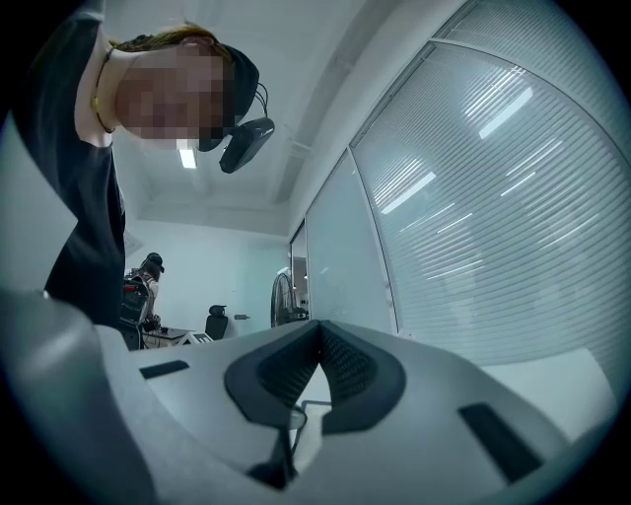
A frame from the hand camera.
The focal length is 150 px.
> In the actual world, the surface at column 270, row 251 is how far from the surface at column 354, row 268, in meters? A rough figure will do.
1.9 metres.
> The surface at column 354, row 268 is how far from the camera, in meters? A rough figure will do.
1.0 metres.
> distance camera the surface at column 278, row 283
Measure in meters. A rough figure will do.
1.3 metres.
